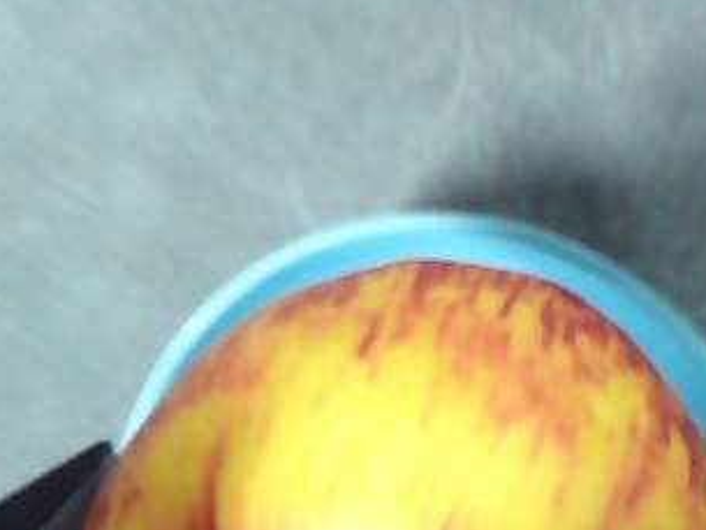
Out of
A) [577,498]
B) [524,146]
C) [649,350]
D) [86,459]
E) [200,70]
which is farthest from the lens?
[200,70]

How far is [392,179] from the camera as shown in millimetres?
243

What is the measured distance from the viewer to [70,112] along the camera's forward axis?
0.266 meters

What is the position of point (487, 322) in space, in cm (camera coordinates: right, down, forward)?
(1.3, 0.6, 10.3)

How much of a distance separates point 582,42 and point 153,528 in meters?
0.167

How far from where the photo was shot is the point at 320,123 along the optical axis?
248 mm

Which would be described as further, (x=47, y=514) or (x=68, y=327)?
(x=68, y=327)

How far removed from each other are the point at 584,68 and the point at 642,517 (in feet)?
0.506

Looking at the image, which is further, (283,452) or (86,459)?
(86,459)

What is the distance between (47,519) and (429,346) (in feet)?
0.139

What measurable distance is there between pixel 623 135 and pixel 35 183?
0.479ft

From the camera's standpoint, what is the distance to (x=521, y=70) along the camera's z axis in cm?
23.5

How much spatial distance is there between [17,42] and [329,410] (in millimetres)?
205

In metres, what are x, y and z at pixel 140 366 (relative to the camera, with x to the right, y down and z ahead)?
(-0.052, 0.025, 0.261)

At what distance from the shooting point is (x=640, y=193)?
0.227 m

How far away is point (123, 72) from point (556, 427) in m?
0.194

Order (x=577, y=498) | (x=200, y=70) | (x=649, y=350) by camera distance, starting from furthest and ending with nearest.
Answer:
(x=200, y=70), (x=649, y=350), (x=577, y=498)

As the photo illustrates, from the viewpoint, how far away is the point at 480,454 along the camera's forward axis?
3.65 inches

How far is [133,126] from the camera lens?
0.858 feet

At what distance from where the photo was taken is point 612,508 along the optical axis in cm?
9.3

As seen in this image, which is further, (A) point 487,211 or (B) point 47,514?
(A) point 487,211

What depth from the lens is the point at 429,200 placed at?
0.240 meters

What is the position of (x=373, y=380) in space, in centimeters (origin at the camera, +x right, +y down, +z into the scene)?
(0.2, 1.1, 9.8)
